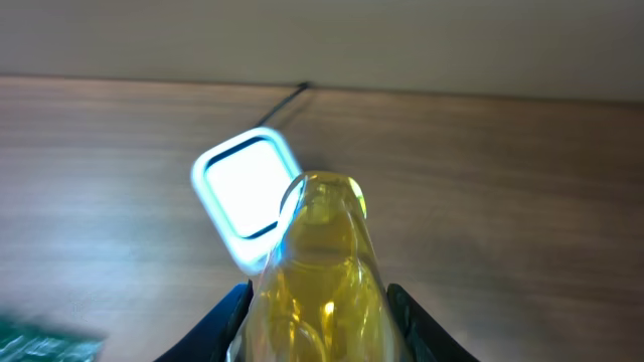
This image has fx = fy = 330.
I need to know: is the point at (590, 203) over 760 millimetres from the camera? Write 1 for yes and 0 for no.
0
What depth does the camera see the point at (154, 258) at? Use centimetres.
roughly 35.5 centimetres
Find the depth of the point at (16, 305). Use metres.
roughly 0.336 metres
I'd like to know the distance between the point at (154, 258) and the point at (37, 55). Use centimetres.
roughly 28.4 centimetres
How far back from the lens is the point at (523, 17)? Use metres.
roughly 0.299 metres
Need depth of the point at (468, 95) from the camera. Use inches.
roughly 16.9 inches
